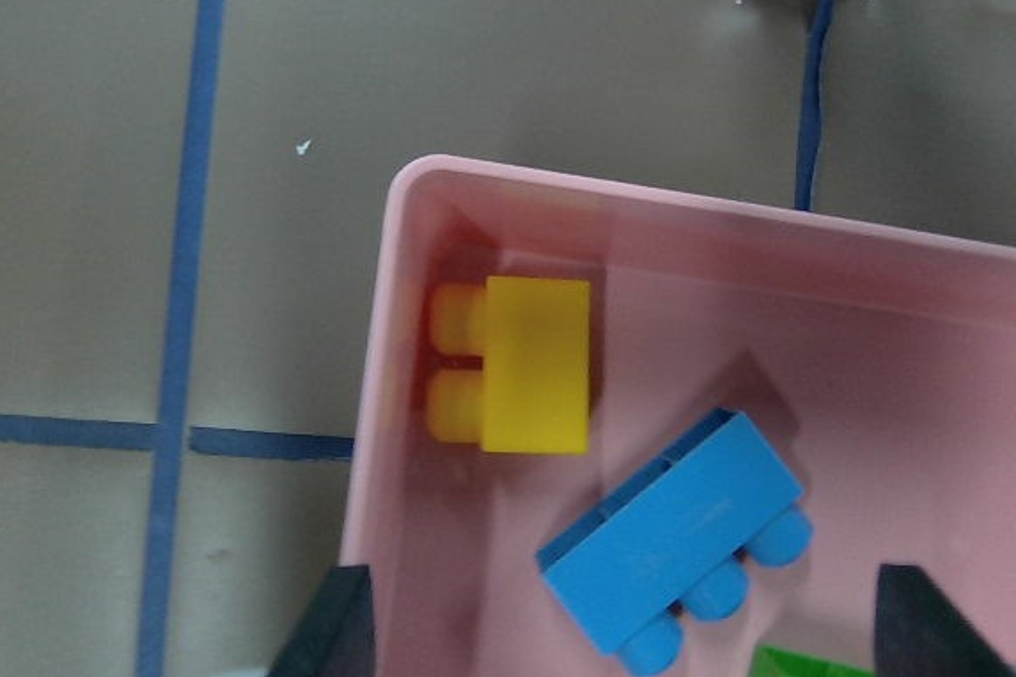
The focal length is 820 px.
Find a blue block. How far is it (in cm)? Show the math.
Location: (662, 539)
Endpoints: (580, 627), (782, 465)
Span in the image = √((782 - 580)² + (627 - 465)²) = 259 px
Physical span ≈ 9.3 cm
Depth = focal length × physical span / span in the image = 820 × 9.3 / 259 = 29.4 cm
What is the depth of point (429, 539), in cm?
31.9
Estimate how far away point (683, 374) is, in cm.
33.7
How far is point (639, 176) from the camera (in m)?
0.344
